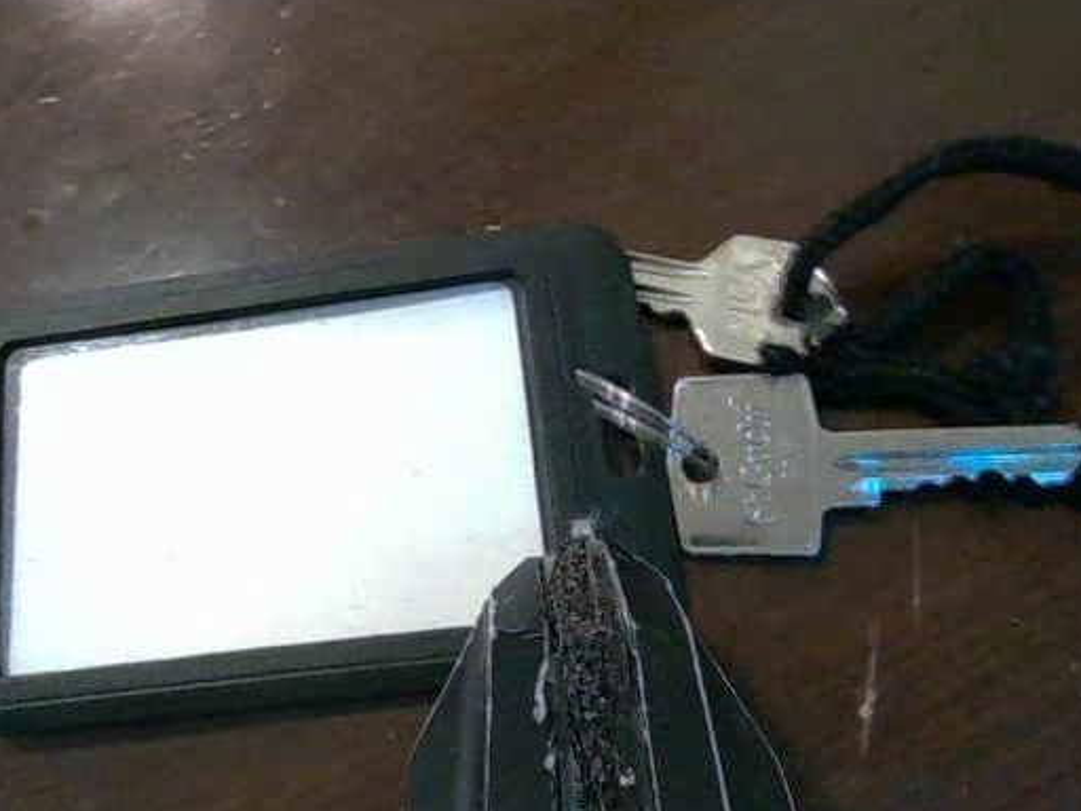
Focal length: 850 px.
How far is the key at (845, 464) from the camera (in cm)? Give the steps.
True size: about 5.3 cm
Endpoints: (668, 464), (1079, 464)
Size in pixels = 1079 - 668 = 411 px
Distance from the camera = focal length * true size / size in pixels = 850 * 5.3 / 411 = 11.0 cm
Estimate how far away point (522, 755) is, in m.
0.073
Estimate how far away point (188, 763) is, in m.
0.116
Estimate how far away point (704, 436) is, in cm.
11.8
